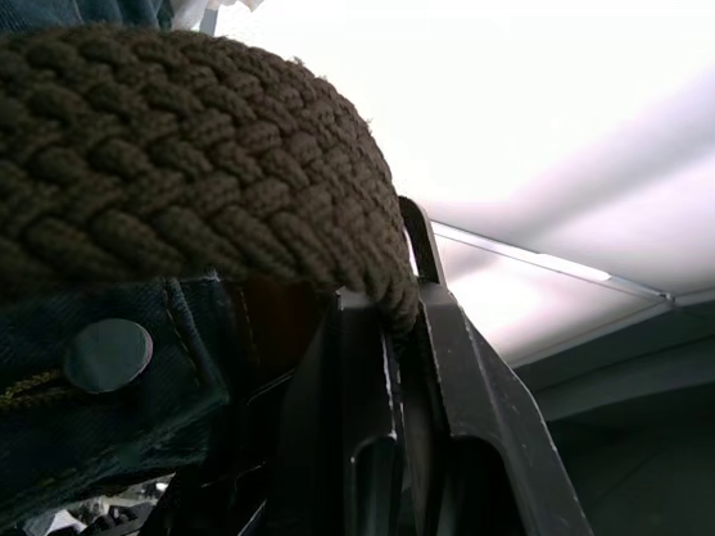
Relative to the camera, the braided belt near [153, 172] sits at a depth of 2 in.
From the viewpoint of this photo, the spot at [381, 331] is 3 in away.
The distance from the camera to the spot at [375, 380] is 3 in.
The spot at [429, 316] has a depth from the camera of 3 in.
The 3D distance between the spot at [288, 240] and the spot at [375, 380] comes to 1 in.
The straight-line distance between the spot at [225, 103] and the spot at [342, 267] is 1 in.
